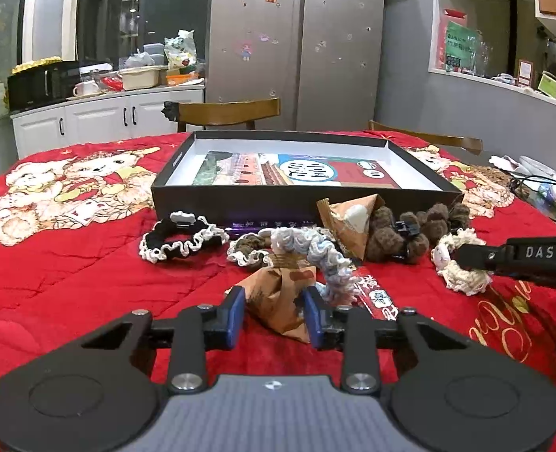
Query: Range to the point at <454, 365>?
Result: I'd estimate 0.059 m.
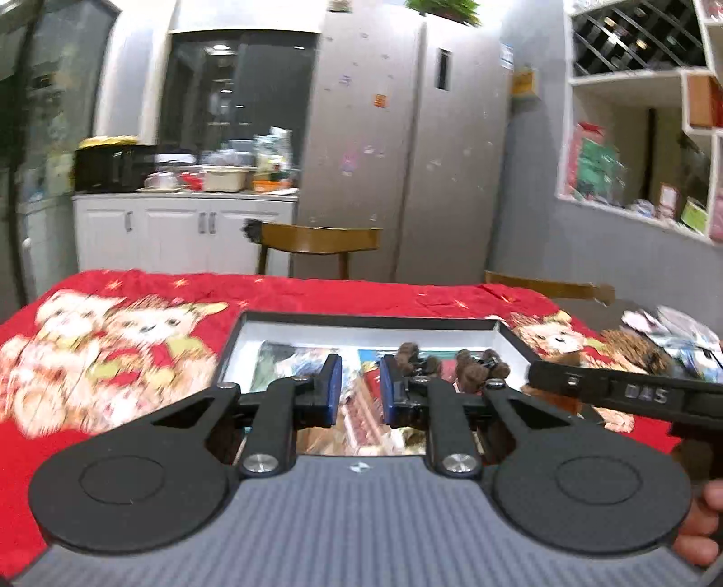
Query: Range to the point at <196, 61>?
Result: I'd estimate 1.678 m.
